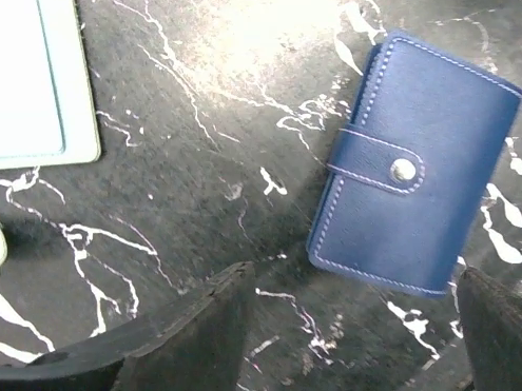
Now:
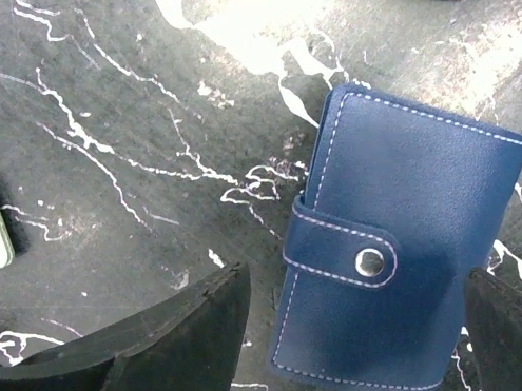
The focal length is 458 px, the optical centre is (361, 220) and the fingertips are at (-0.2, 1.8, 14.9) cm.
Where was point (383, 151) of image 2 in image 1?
[419, 86]
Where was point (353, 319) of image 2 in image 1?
[383, 218]
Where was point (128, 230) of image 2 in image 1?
[197, 143]
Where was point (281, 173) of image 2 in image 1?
[328, 108]
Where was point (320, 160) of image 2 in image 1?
[370, 88]
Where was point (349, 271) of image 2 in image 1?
[385, 177]
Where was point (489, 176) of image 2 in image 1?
[495, 115]
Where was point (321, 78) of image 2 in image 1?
[366, 36]
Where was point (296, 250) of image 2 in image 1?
[343, 159]
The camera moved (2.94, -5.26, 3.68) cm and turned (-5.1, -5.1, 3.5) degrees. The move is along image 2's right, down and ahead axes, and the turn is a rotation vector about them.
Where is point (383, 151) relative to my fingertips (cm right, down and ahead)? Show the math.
Match in image 1: (419, 86)
Lens distortion: small
Corrected for the turn = (419, 86) rotated by (5.1, 5.1, -3.5) degrees = (453, 33)
Shift in y = 33 - 151 = -118 px
Pixels from centre = 33 - 220 = -187 px
Depth = (focal length * move down - pixels from centre * move ahead) / shift = (458 * (-5.26) - (-187) * 3.68) / (-118) = (-2409.08 - (-688.16)) / (-118) = -1720.92 / (-118) = 14.6 cm
Right of the camera = (x - centre x) * depth / focal length = (383 - 361) * 14.6 / 458 = 0.7 cm
Down from the camera = (y - centre y) * depth / focal length = (151 - 220) * 14.6 / 458 = -2.2 cm
Offset = (right, down, depth) - fingertips = (0.7, -2.2, 14.6) - (-0.2, 1.8, 14.9) = (0.9, -4.0, -0.3) cm
Between the fingers? no
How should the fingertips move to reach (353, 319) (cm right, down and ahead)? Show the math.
Match in image 1: (383, 218)
Lens distortion: small
Corrected for the turn = (383, 218) rotated by (5.1, 5.1, -3.5) degrees = (423, 174)
Shift in y = 174 - 319 = -145 px
Pixels from centre = 174 - 220 = -46 px
Depth = (focal length * move down - pixels from centre * move ahead) / shift = (458 * (-5.26) - (-46) * 3.68) / (-145) = (-2409.08 - (-169.28)) / (-145) = -2239.8 / (-145) = 15.4 cm
Right of the camera = (x - centre x) * depth / focal length = (353 - 361) * 15.4 / 458 = -0.3 cm
Down from the camera = (y - centre y) * depth / focal length = (319 - 220) * 15.4 / 458 = 3.3 cm
Offset = (right, down, depth) - fingertips = (-0.3, 3.3, 15.4) - (-0.2, 1.8, 14.9) = (-0.1, 1.5, 0.5) cm
Between the fingers? maybe
